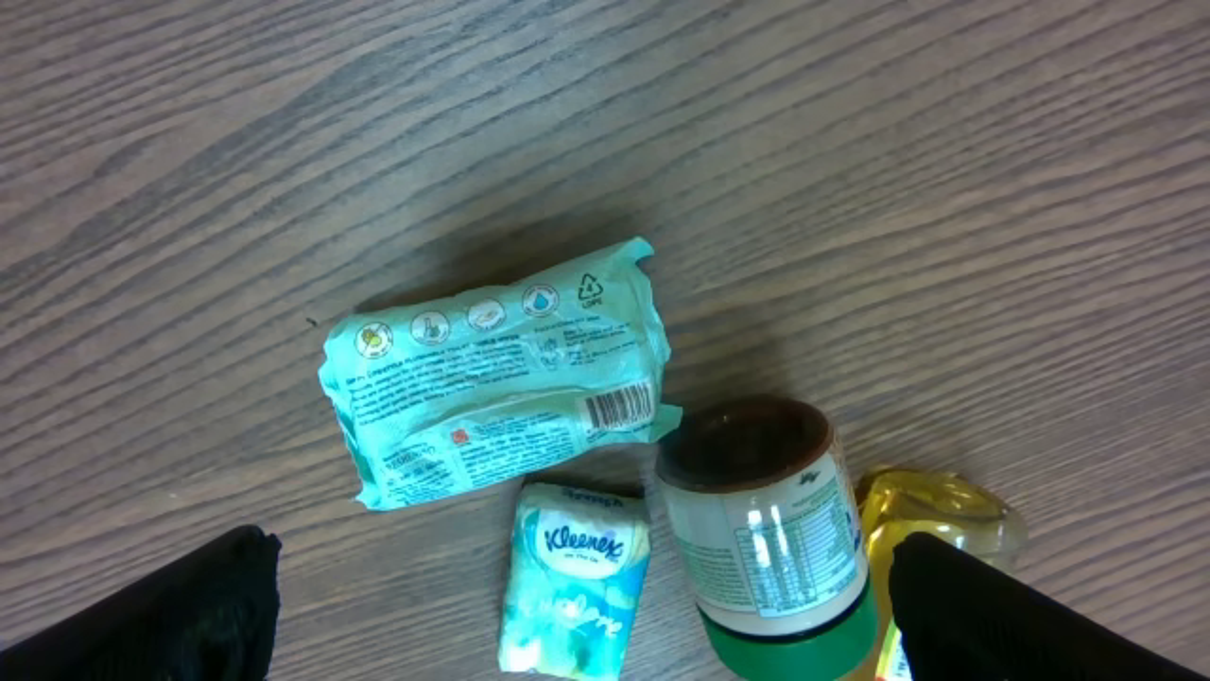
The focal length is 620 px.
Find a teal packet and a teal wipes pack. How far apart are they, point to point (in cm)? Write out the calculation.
Teal packet: pixel (494, 379), depth ≈ 21.6 cm
Teal wipes pack: pixel (581, 549), depth ≈ 23.1 cm
Offset across the image ≈ 7.2 cm
Depth offset = 23.1 − 21.6 = 1.5 cm
Straight-line distance = √(offset across the image² + depth offset²) = √(7.2² + 1.5²) = 7.4 cm
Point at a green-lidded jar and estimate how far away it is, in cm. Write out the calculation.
Position in the image: (749, 470)
Edges: (686, 567), (857, 520)
Size in the image = √((857 − 686)² + (567 − 520)²) = 177 px
Actual size ≈ 6.0 cm
Distance = focal length × actual size ÷ size in the image = 620 × 6.0 ÷ 177 = 21.0 cm
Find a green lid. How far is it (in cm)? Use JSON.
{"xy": [776, 653], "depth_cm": 20.8}
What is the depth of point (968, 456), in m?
0.27
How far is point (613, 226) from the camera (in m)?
0.23
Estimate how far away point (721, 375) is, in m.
0.25
